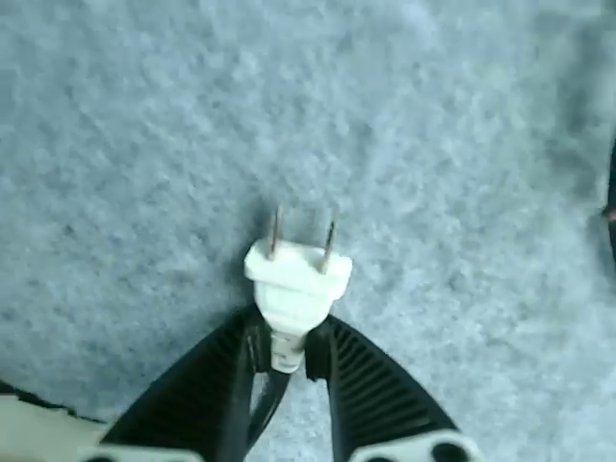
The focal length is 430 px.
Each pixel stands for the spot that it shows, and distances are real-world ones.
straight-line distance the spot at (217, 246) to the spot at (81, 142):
3.8 cm.
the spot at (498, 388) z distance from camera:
12.3 cm.
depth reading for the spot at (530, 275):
10.2 cm.
